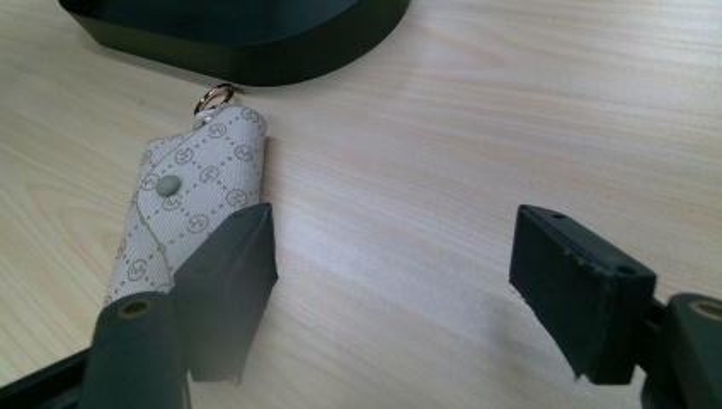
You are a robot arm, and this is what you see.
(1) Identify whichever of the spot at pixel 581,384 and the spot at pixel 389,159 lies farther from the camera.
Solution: The spot at pixel 389,159.
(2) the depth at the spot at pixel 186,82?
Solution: 23.9 cm.
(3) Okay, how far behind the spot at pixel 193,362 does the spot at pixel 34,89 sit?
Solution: 21.2 cm.
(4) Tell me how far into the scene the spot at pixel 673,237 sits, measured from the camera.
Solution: 12.9 cm.
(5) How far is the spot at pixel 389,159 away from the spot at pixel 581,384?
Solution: 11.2 cm.
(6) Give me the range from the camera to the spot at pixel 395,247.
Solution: 15.1 cm.
